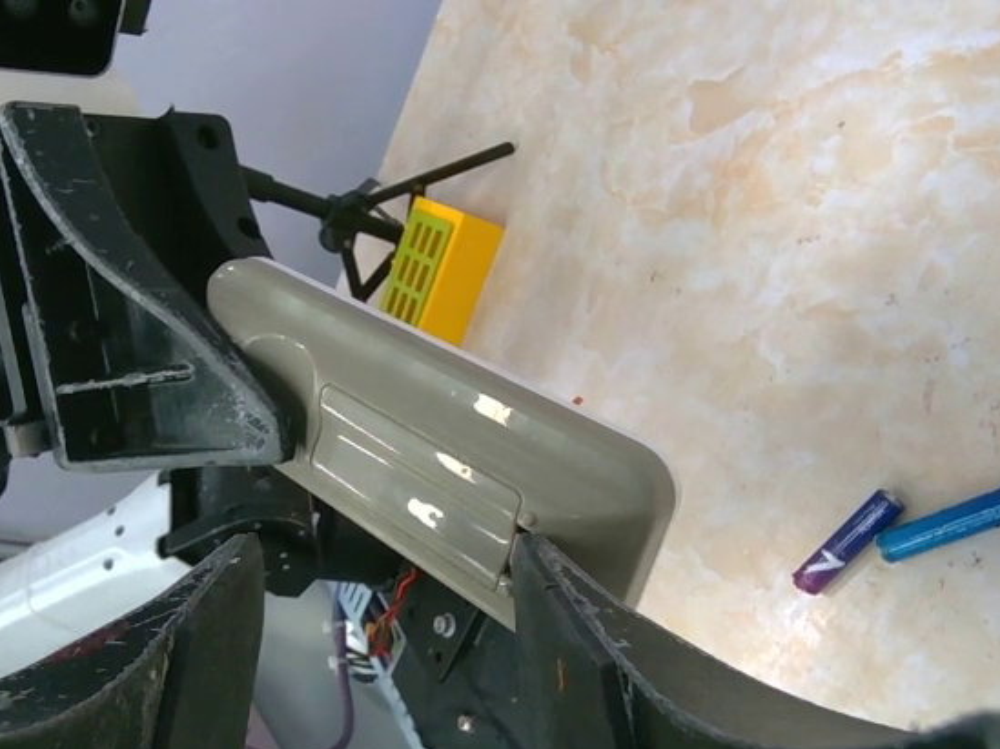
<question>Give me the depth of the purple battery at x=882, y=509. I need it in cm. Roughly is fine. Return JSON.</question>
<answer>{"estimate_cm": 26}</answer>
<question>What's the lateral misalignment of the blue battery at x=995, y=509 relative to the jaws, in cm? Roughly is fine. Return JSON. Positive means left.</question>
<answer>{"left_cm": -18}</answer>
<question>is the gripper right of the purple battery at x=882, y=509
Return JSON.</question>
<answer>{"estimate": false}</answer>
<question>If the end effector travels 2 cm straight along where it's pointed, does it stop short of the blue battery at x=995, y=509? Return JSON.</question>
<answer>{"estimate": true}</answer>
